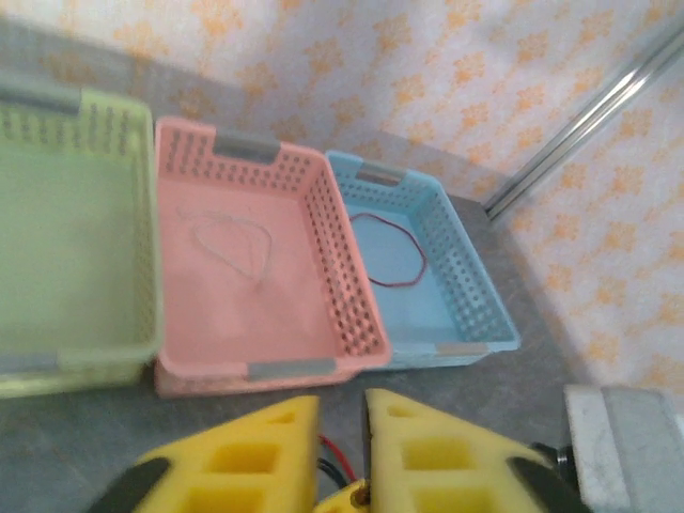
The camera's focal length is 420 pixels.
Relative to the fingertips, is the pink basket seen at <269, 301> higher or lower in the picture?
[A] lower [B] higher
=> [B]
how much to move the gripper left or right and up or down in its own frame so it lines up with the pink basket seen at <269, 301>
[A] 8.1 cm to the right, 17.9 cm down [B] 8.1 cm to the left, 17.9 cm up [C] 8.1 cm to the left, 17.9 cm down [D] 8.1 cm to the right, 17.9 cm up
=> [C]
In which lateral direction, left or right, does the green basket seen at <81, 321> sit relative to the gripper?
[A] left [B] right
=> [A]
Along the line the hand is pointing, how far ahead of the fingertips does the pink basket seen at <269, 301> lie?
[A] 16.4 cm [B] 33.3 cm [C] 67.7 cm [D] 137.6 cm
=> [B]
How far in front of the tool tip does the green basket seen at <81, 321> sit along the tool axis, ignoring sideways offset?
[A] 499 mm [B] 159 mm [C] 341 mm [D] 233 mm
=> [D]
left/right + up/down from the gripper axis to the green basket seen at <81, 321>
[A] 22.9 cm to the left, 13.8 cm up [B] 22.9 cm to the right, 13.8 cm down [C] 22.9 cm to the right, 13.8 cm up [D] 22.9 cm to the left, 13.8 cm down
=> [D]
